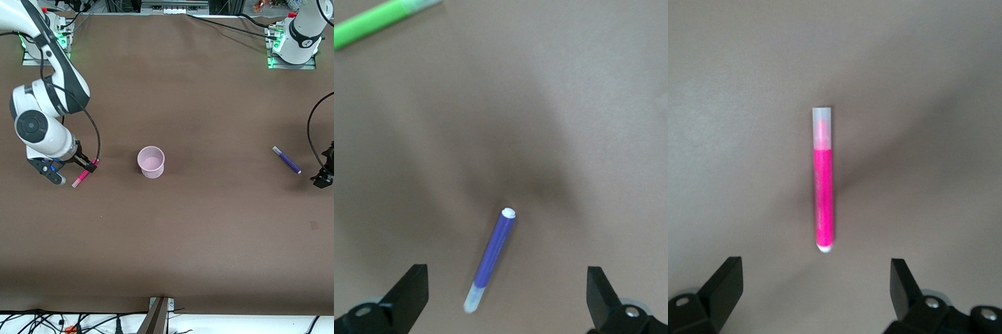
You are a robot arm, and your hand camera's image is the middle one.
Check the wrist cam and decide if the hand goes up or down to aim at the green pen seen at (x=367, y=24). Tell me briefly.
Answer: Up, in the camera frame.
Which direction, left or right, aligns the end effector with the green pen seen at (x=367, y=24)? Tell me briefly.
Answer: left
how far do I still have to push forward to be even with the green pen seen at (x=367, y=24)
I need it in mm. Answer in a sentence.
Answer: That'd be 111 mm.
